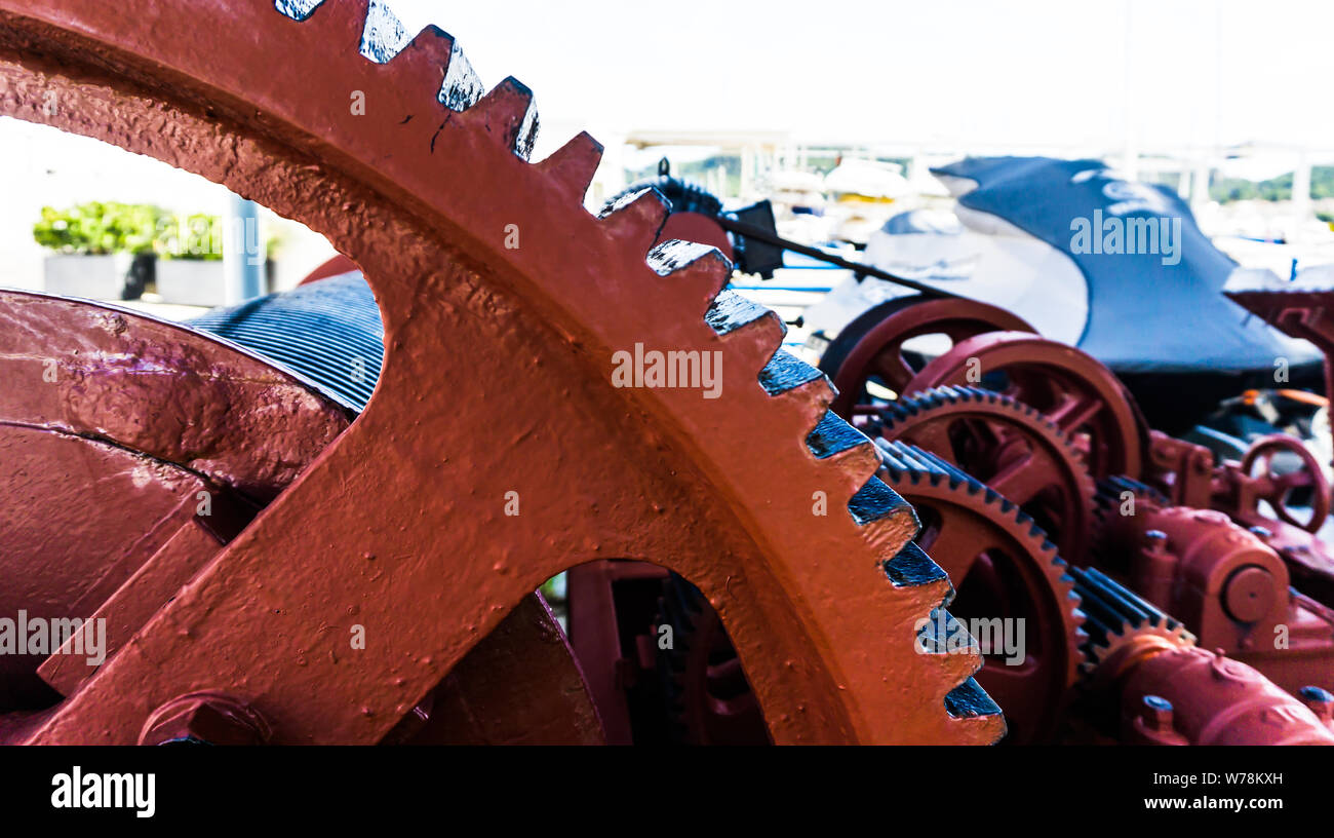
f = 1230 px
[request] Give me a length estimate for the smaller red gear at x=996, y=583.
(A) 0.1 m (B) 0.2 m (C) 1.0 m (D) 0.5 m
[reply] D
[request] At what distance from the camera does the ribbed metal drum at x=312, y=334 appear?
(A) 0.8 m (B) 1.8 m (C) 0.4 m (D) 0.2 m
[reply] B
[request] Check which of the metal rod at x=822, y=257 and the smaller red gear at x=996, y=583 is farther from the camera.
(A) the smaller red gear (B) the metal rod
[reply] B
